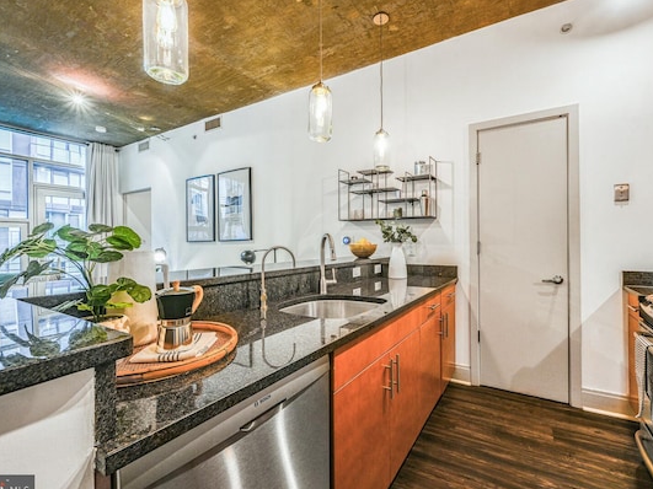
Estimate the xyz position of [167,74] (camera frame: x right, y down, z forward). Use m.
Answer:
(-0.57, -0.62, 1.22)

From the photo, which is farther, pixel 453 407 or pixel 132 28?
pixel 132 28

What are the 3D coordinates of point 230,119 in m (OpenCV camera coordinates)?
(-1.28, -1.69, 4.51)

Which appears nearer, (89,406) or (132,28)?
(89,406)

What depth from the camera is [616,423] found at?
6.78 ft

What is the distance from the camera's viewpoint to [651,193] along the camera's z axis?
2045mm

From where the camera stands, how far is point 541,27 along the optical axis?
7.85ft

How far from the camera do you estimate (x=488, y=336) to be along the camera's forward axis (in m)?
2.62

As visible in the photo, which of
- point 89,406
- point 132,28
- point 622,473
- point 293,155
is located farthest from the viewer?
point 293,155

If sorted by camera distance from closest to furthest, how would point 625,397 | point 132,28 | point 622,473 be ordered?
point 622,473 → point 625,397 → point 132,28

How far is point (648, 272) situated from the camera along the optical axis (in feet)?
6.67

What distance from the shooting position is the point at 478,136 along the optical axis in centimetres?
265

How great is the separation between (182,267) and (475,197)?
4376 mm

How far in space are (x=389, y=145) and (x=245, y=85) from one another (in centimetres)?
187

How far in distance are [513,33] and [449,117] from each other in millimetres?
750

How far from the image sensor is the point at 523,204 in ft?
8.10

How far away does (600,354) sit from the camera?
2.20 metres

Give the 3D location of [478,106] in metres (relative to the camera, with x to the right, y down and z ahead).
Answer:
(1.27, -1.14, 2.65)

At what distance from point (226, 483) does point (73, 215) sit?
6.69 metres

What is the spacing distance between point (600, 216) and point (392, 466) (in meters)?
2.12

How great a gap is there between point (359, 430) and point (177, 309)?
826mm

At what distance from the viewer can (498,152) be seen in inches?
101

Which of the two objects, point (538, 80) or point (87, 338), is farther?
point (538, 80)
